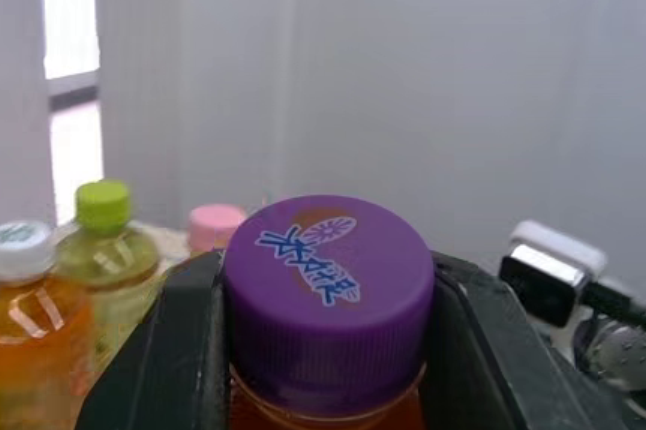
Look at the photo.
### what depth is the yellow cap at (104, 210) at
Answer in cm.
That's 32.4 cm.

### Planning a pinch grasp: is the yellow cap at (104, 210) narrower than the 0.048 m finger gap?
Yes.

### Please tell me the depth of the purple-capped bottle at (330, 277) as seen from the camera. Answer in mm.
That's 81 mm.

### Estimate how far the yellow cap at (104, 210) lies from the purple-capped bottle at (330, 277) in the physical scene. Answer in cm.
approx 26.2 cm

